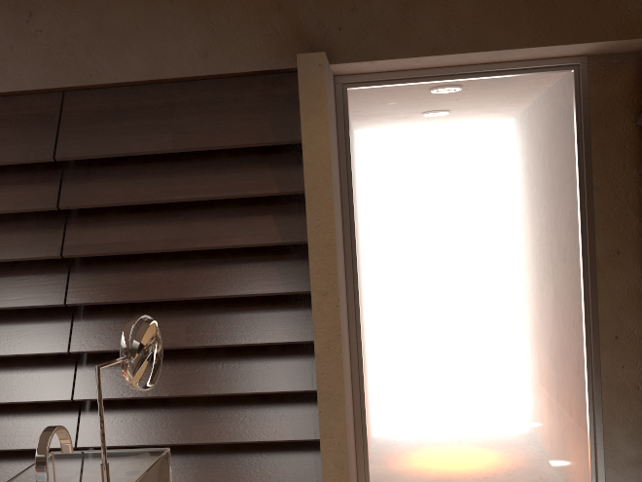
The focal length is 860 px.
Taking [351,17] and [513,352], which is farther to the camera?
[513,352]

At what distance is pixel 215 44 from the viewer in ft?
11.0

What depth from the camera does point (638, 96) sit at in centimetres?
348

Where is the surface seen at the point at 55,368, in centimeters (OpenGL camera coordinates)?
(-107, -51, -342)

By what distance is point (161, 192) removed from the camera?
10.9 ft

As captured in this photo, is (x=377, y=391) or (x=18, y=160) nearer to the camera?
(x=18, y=160)

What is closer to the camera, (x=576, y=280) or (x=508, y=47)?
(x=508, y=47)

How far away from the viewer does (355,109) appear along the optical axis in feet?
11.8

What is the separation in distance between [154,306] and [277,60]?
1073mm

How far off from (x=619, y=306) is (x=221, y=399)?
5.37 feet

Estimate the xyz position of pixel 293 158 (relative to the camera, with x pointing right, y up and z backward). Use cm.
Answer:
(-11, 32, -334)

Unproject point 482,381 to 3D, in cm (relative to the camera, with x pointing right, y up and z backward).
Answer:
(67, -58, -358)

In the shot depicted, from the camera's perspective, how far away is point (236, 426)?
3.33 m

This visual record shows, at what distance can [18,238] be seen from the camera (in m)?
3.40

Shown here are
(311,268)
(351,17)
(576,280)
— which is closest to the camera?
(311,268)

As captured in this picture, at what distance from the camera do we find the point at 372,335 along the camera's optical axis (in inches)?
142

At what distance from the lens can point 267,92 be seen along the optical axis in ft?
11.1

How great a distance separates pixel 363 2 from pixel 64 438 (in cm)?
204

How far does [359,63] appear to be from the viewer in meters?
3.34

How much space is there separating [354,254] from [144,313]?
89 cm

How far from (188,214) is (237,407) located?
78cm

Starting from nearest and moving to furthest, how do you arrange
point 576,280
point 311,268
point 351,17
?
1. point 311,268
2. point 351,17
3. point 576,280

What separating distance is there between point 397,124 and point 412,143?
103 mm
